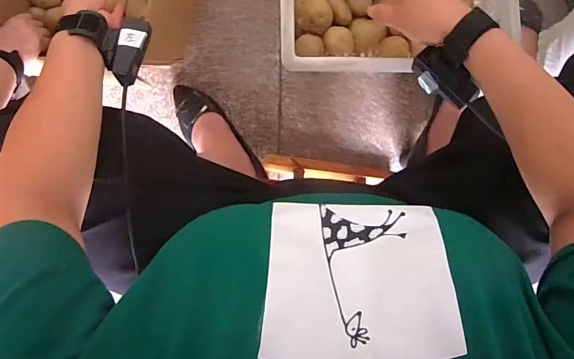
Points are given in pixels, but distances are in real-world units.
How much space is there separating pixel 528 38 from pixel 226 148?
65.5 cm

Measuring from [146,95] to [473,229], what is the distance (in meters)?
0.619

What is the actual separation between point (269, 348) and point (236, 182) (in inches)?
9.82

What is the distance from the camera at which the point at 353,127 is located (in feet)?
2.390

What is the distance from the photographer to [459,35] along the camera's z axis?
0.321 m

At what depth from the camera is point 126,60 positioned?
14.81 inches

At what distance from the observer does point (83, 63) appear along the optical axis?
340 millimetres

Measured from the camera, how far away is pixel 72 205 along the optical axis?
12.24 inches

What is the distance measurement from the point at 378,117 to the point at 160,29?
0.414m

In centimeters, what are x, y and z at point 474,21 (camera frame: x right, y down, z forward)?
(17.1, -13.2, 31.0)

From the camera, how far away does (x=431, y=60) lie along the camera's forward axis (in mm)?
361

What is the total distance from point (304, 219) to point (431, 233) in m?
0.093

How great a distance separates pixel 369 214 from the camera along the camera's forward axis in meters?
0.301

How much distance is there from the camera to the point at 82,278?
237mm

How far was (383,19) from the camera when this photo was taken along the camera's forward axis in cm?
39.7

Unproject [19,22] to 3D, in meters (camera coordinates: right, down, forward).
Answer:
(-0.406, -0.225, 0.478)

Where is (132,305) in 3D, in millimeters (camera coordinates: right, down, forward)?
(-93, 82, 230)
